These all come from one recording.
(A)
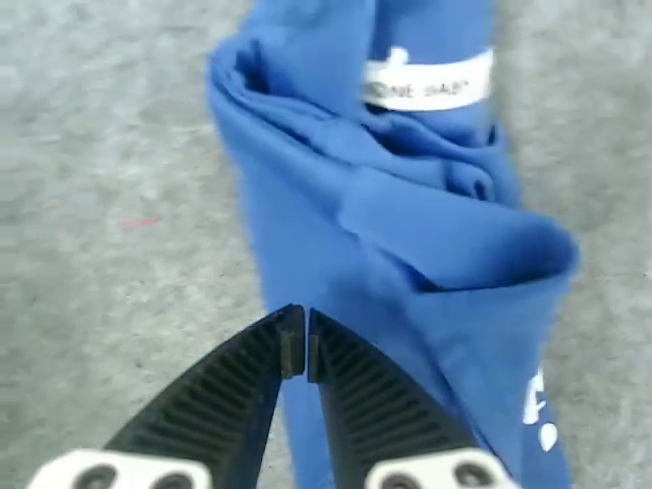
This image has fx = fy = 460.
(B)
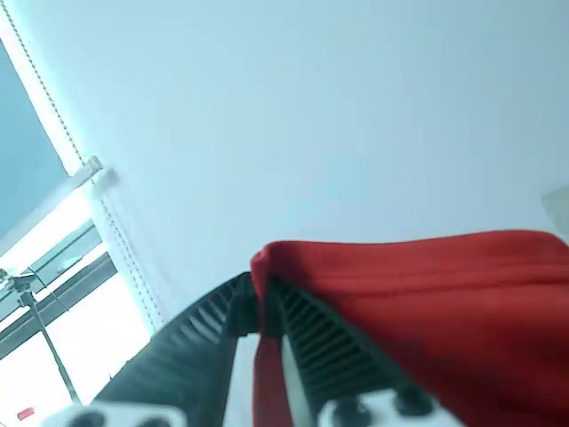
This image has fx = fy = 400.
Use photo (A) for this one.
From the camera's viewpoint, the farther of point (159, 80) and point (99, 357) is point (99, 357).
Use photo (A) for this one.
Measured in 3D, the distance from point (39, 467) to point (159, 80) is 0.166 m.
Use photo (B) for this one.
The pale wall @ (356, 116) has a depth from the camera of 0.544 m.
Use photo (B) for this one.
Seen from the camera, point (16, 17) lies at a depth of 0.650 m.
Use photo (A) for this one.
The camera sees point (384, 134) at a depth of 0.132 m.
